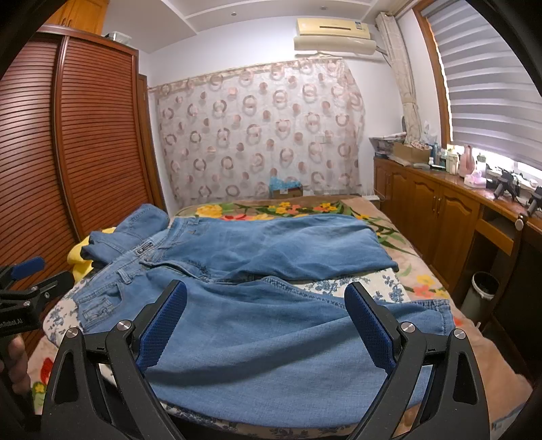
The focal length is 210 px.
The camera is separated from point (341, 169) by 208.1 cm.
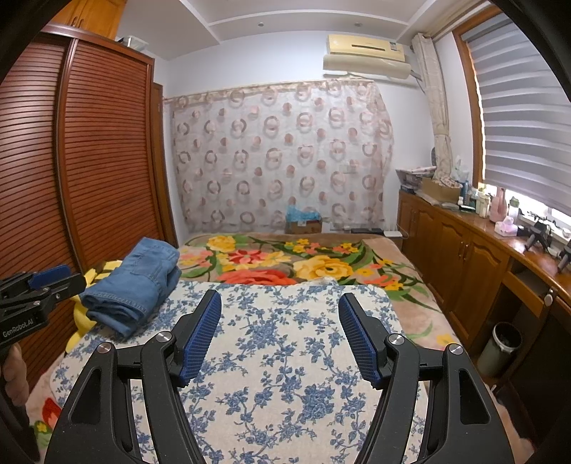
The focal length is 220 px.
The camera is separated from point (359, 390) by 25.0 cm.
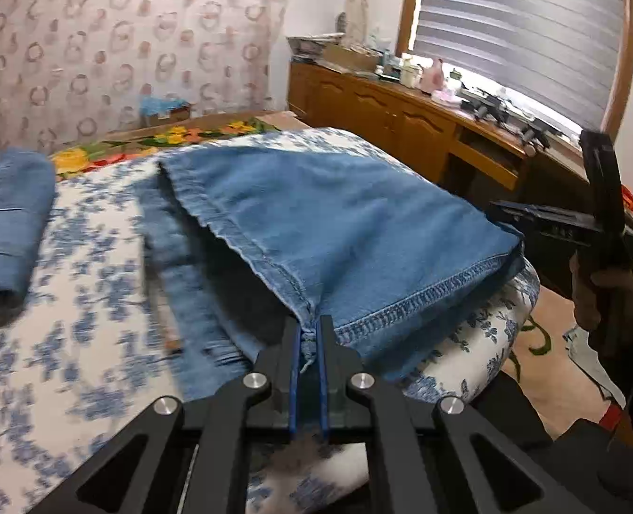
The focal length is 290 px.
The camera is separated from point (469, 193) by 146.7 cm.
